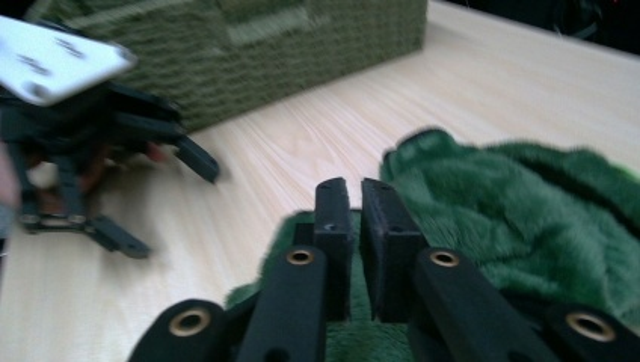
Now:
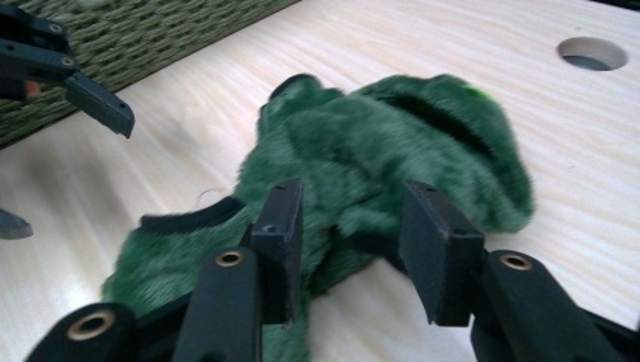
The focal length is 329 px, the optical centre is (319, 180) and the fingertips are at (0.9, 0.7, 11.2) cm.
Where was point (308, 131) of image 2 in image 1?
[452, 181]
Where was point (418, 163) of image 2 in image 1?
[584, 235]
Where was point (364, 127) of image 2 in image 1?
[518, 187]
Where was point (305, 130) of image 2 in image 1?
[448, 179]
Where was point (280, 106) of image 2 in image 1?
[411, 152]
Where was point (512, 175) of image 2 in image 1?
out of view
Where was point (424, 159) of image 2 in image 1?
[589, 231]
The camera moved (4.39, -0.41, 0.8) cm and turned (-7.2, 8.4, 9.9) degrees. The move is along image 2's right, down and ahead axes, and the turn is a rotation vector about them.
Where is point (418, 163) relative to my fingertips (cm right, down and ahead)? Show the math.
Same point in image 1: (584, 235)
Lens distortion: small
Corrected for the turn = (584, 235) rotated by (7.2, -8.4, -9.9) degrees = (513, 152)
Parallax in x = 513 - 418 = 95 px
Pixels from centre = 513 - 319 = 194 px
Depth = (focal length * move right - pixels from centre * move ahead) / parallax = (329 * 4.39 - 194 * 0.8) / 95 = (1444.31 - 155.2) / 95 = 1289.11 / 95 = 13.6 cm
Right of the camera = (x - centre x) * depth / focal length = (418 - 319) * 13.6 / 329 = 4.1 cm
Down from the camera = (y - centre y) * depth / focal length = (163 - 180) * 13.6 / 329 = -0.7 cm
Offset = (right, down, depth) - fingertips = (4.1, -0.7, 13.6) - (0.9, 0.7, 11.2) = (3.2, -1.4, 2.4) cm
If I closed now, would that point be between the fingertips? no
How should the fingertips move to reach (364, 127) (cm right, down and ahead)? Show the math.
Same point in image 1: (518, 187)
Lens distortion: small
Corrected for the turn = (518, 187) rotated by (7.2, -8.4, -9.9) degrees = (454, 118)
Parallax in x = 454 - 364 = 90 px
Pixels from centre = 454 - 319 = 135 px
Depth = (focal length * move right - pixels from centre * move ahead) / parallax = (329 * 4.39 - 135 * 0.8) / 90 = (1444.31 - 108) / 90 = 1336.31 / 90 = 14.8 cm
Right of the camera = (x - centre x) * depth / focal length = (364 - 319) * 14.8 / 329 = 2.0 cm
Down from the camera = (y - centre y) * depth / focal length = (127 - 180) * 14.8 / 329 = -2.4 cm
Offset = (right, down, depth) - fingertips = (2.0, -2.4, 14.8) - (0.9, 0.7, 11.2) = (1.1, -3.1, 3.6) cm
If I closed now, would that point be between the fingertips? no
